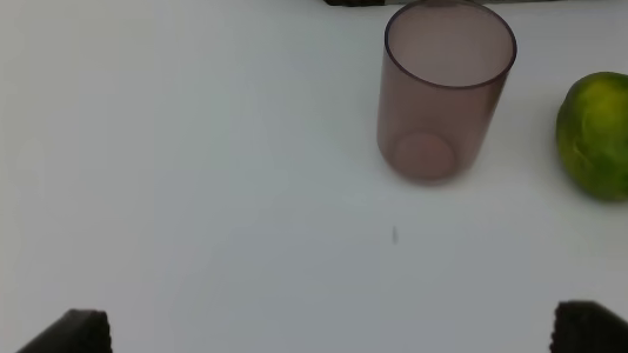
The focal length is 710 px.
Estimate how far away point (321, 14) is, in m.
0.531
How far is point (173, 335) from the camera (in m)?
0.378
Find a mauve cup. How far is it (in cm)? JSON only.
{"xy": [446, 93], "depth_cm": 35.7}
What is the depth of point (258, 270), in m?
0.402
